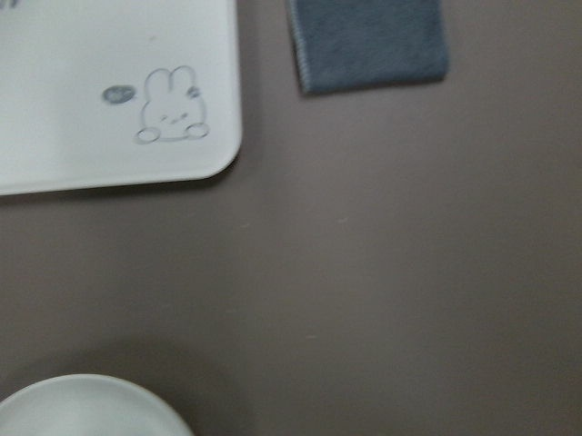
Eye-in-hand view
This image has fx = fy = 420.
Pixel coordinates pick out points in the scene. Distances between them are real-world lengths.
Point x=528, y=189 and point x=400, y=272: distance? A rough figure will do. About 13 cm.
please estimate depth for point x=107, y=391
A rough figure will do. It's roughly 32 cm from the lens.
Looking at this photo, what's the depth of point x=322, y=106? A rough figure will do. Somewhere near 36 cm.
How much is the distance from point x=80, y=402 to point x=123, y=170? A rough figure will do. Around 19 cm, point to point.
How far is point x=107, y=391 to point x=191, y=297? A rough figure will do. 9 cm or so.
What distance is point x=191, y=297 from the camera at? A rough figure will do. 35 cm from the camera.
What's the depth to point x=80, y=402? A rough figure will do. Approximately 33 cm.
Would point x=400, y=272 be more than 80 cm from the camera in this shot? no
